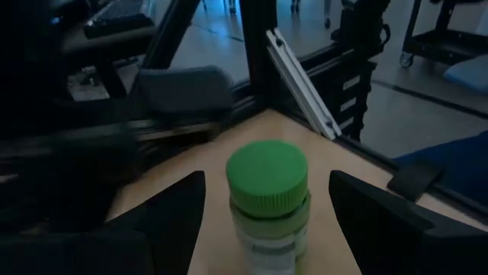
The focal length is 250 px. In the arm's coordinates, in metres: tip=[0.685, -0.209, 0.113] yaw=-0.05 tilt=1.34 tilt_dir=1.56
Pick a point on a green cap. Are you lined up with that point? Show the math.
Green cap: pixel (267, 171)
Where the gripper would land if lowered vertically: (271, 199)
Error right in the image ≈ -0.001 m
Error up in the image ≈ 0.013 m
Image right, in the arm's axes = (cos(yaw), sin(yaw)) = (cos(-0.05), sin(-0.05)) = (0.999, -0.050)
Image up, in the arm's axes = (-sin(yaw), cos(yaw)) = (0.050, 0.999)
Move = error right × image right + error up × image up = -0.001 × (0.999, -0.050) + 0.013 × (0.050, 0.999) = (0.000, 0.013) m
Goal = tip + move = (0.685, -0.209) + (0.000, 0.013) = (0.685, -0.196) m
Length of the move = √(0.000² + 0.013²) = 0.013 m
Lined up (within 0.02 m)? 0.013 < 0.02, so yes
